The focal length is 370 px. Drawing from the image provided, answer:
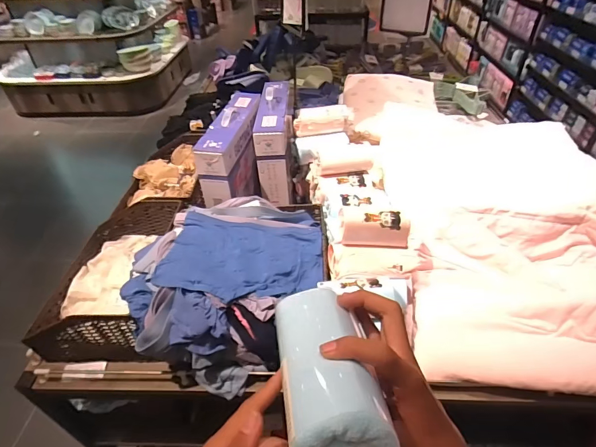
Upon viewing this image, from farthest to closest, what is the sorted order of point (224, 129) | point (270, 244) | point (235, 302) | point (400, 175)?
point (400, 175) → point (224, 129) → point (270, 244) → point (235, 302)

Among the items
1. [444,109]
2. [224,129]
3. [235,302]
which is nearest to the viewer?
[235,302]

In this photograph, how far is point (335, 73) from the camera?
2.20 metres

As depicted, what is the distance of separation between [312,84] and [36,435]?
213.9cm

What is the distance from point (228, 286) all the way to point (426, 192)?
2.307 ft

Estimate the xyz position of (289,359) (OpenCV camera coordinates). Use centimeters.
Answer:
(-0.7, 11.1, 29.9)

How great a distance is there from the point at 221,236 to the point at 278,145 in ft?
1.03

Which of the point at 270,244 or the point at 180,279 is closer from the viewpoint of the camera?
the point at 180,279

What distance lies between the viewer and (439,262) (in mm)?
971

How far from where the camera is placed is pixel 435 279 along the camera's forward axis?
96.1 cm

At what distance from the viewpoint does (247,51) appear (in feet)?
7.46

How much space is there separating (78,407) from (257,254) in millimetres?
719

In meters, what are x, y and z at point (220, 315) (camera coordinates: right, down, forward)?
(-0.161, 0.192, 0.763)

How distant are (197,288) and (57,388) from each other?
1.442 ft

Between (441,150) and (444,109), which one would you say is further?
(444,109)

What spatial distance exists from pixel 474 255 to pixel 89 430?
119.2cm

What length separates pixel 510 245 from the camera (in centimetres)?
98.2

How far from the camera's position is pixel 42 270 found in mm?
2201

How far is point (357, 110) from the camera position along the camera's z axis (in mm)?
1388

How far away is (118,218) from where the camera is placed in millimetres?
1150

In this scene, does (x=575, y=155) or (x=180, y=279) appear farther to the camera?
(x=575, y=155)

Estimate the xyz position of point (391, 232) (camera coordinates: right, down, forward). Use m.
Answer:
(0.217, 0.022, 0.851)

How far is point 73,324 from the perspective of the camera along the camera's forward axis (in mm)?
803
